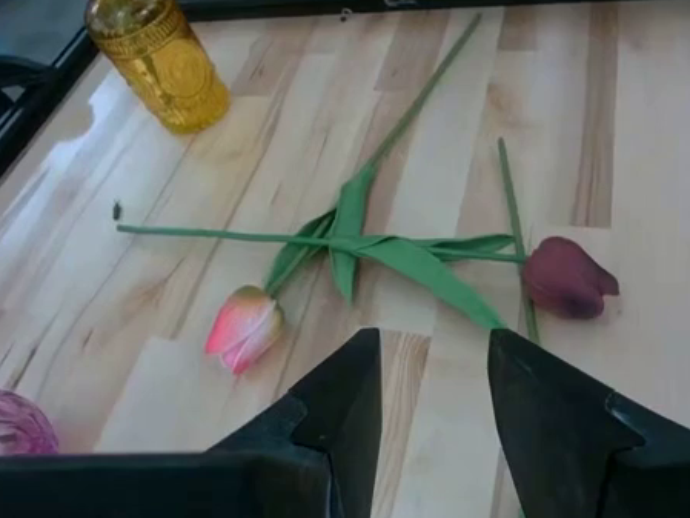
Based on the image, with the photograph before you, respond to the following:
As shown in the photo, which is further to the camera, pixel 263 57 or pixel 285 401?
pixel 263 57

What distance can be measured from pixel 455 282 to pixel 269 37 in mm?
320

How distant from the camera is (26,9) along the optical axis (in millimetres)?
2839

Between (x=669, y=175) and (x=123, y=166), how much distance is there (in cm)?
39.7

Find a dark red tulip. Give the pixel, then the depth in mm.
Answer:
(569, 278), 233 mm

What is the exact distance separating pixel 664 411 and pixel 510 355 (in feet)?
0.590

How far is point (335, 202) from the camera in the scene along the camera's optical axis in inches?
13.25

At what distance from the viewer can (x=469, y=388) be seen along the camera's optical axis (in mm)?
246

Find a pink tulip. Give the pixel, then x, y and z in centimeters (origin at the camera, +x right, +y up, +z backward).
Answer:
[245, 328], at (-5.2, -3.7, -27.0)

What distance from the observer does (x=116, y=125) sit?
0.457 m

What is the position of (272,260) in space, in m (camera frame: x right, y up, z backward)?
(-0.046, -0.001, -0.327)

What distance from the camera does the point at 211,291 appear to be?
0.327 metres

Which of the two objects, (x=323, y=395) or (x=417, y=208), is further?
(x=417, y=208)

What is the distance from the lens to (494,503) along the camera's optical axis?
0.216 m

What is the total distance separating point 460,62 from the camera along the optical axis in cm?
37.8

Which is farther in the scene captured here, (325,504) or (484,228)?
(484,228)

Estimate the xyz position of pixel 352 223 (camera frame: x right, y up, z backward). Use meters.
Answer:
(0.005, 0.022, -0.311)

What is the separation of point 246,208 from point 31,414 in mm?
174

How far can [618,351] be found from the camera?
0.767 feet
